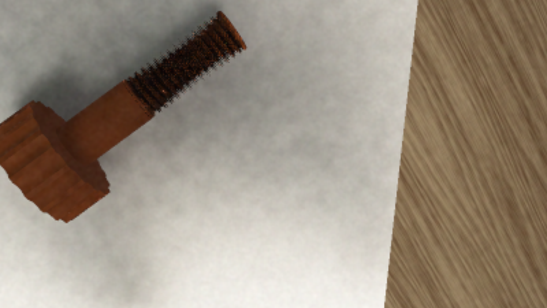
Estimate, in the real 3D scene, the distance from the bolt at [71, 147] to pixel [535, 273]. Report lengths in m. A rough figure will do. 1.21 m.
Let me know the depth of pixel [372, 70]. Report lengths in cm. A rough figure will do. 14 cm.
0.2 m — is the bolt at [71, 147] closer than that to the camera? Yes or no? Yes.
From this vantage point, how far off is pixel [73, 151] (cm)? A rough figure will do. 12 cm.
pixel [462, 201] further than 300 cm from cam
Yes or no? No.
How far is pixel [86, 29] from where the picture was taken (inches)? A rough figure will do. 5 in.
